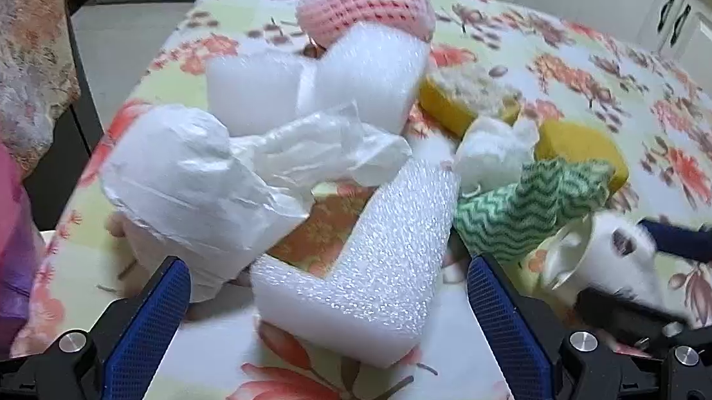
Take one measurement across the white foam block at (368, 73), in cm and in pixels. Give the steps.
Physical size ≈ 5.3 cm
Opposite edges: (322, 59), (417, 88)
Apparent size = √((417 − 322)² + (88 − 59)²) = 99 px
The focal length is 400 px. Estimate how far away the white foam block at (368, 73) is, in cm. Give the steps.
Depth = focal length × physical size ÷ apparent size = 400 × 5.3 ÷ 99 = 21.4 cm
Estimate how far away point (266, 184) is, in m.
0.165
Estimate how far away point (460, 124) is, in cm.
25.5
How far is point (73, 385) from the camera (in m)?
0.056
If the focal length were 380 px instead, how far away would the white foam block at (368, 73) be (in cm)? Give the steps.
Depth = focal length × physical size ÷ apparent size = 380 × 5.3 ÷ 99 = 20.3 cm
